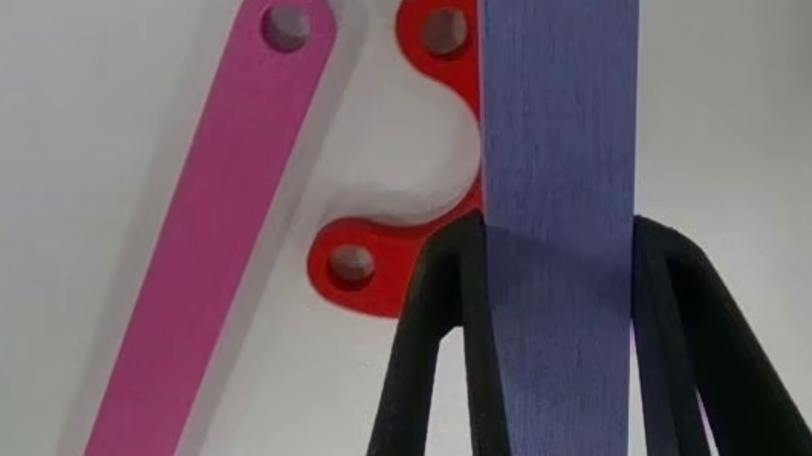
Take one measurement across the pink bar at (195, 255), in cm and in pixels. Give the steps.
Actual size ≈ 1.8 cm
Opposite edges: (157, 241), (241, 273)
Size in the image = √((241 − 157)² + (273 − 241)²) = 90 px
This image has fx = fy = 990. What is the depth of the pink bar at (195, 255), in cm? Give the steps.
Depth = focal length × actual size ÷ size in the image = 990 × 1.8 ÷ 90 = 19.8 cm
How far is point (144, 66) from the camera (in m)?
0.192
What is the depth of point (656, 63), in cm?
19.6
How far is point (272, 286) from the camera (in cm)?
20.9
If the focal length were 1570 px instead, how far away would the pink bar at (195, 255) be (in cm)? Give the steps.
Depth = focal length × actual size ÷ size in the image = 1570 × 1.8 ÷ 90 = 31.4 cm
